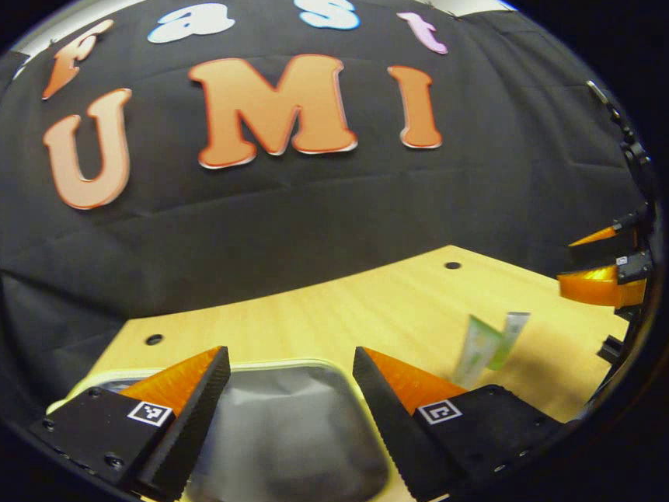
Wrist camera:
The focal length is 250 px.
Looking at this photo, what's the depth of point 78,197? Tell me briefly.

Maybe 20.8 centimetres.

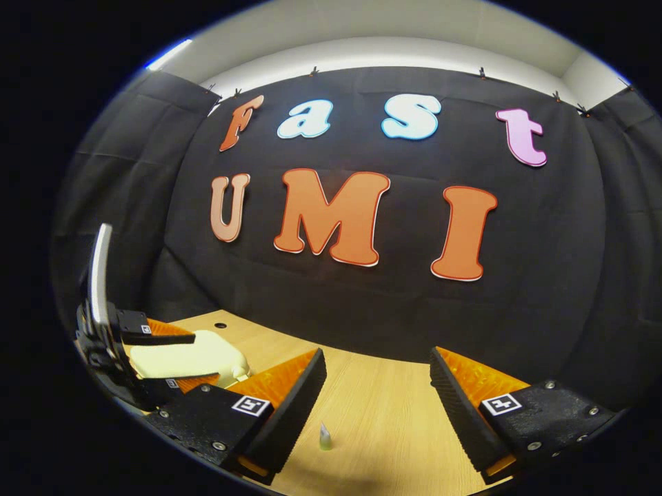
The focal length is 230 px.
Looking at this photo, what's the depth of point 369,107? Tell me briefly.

Maybe 58.3 centimetres.

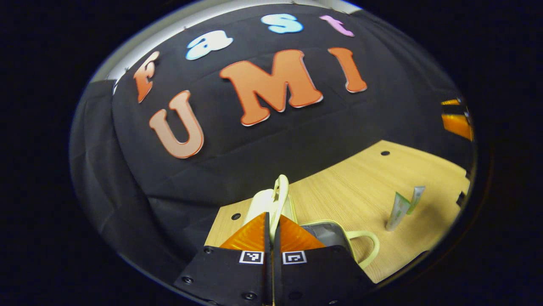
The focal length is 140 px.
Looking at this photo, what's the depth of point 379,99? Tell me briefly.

Maybe 38.9 centimetres.

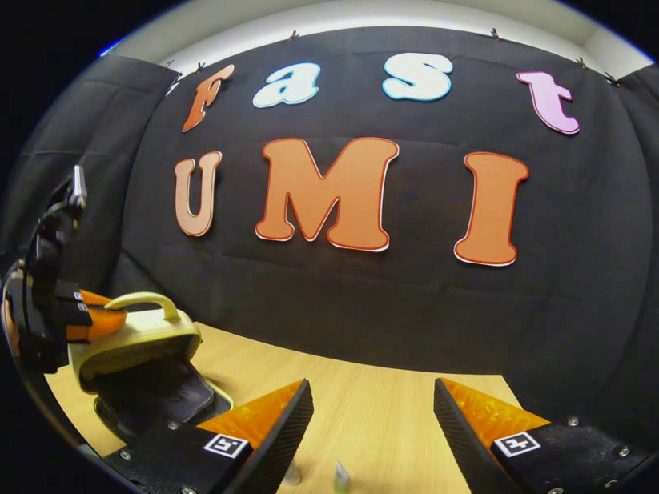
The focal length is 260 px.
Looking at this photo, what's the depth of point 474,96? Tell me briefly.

Maybe 45.1 centimetres.

